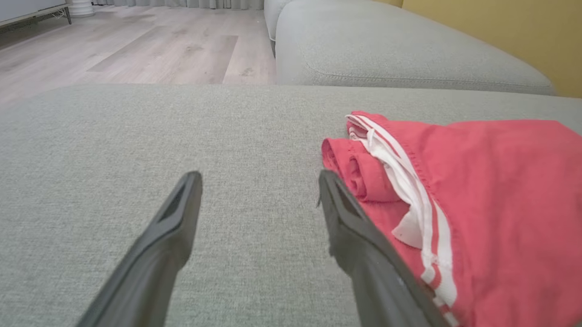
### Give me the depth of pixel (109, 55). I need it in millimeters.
1640 mm.

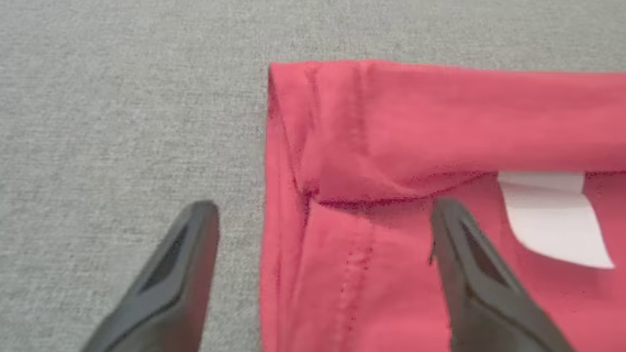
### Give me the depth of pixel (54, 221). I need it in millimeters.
152 mm.

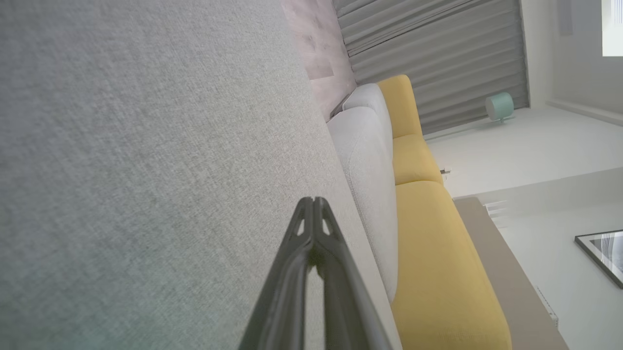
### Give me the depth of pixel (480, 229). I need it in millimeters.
1496 mm.

